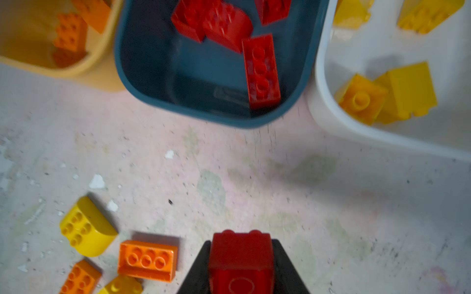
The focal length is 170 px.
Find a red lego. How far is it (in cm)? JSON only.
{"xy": [241, 266], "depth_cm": 6.7}
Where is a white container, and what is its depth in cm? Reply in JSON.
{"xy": [370, 50], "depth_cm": 18.1}
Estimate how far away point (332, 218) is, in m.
0.178
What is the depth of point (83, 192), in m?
0.210
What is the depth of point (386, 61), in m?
0.179
